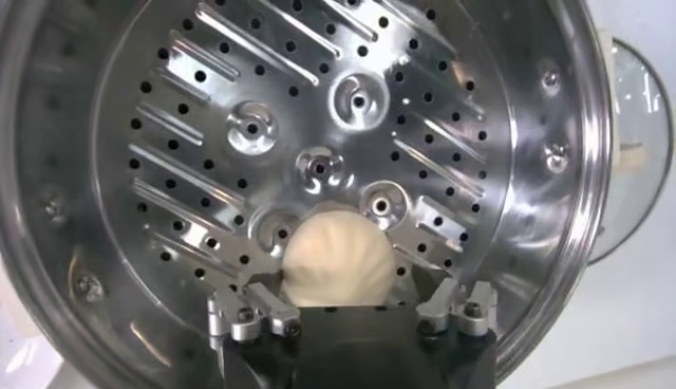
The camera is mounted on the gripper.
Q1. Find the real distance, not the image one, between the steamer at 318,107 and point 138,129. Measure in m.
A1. 0.113 metres.

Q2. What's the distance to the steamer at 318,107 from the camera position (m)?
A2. 0.232 metres.

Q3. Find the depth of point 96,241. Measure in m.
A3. 0.203 metres.

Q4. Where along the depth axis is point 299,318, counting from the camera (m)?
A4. 0.148 metres.

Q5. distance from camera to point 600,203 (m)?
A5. 0.193 metres.

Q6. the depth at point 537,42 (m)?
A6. 0.207 metres.

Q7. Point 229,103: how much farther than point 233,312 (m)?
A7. 0.069 metres.

